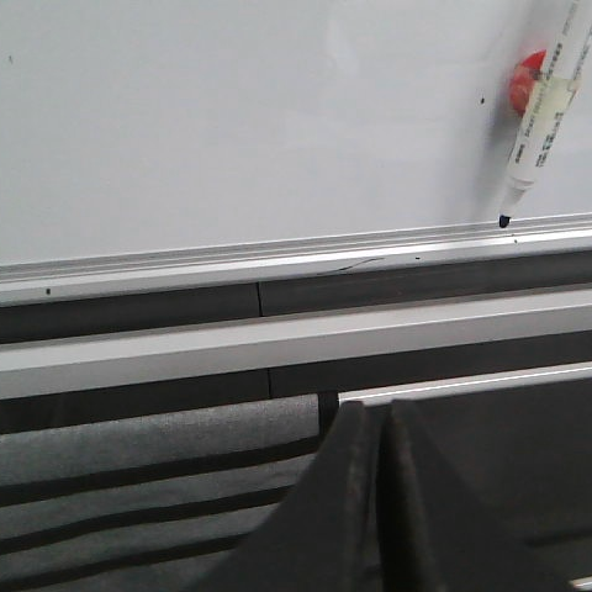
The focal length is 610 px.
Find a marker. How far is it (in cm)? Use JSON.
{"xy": [555, 86], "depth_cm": 23.5}
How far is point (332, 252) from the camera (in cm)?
28.9
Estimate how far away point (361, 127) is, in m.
0.259
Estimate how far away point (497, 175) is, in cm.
28.4
